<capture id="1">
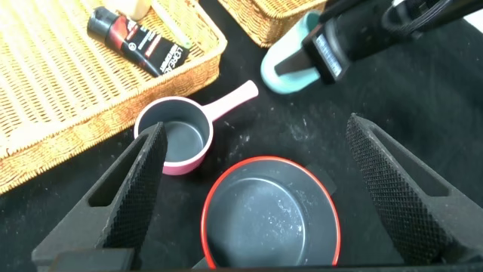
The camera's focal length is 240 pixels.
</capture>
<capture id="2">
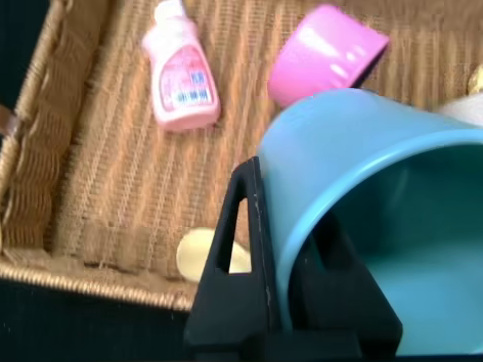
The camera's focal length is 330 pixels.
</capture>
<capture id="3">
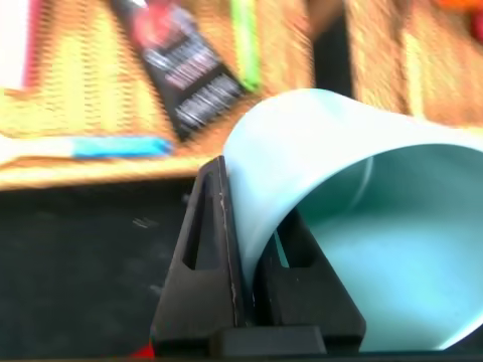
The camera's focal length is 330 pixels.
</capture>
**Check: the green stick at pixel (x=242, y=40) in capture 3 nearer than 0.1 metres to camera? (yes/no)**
No.

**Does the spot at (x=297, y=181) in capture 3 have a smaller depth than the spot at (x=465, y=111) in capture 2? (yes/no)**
Yes.

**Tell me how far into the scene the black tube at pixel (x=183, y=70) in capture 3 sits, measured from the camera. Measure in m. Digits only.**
0.250

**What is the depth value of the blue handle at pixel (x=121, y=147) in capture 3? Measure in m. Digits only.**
0.240

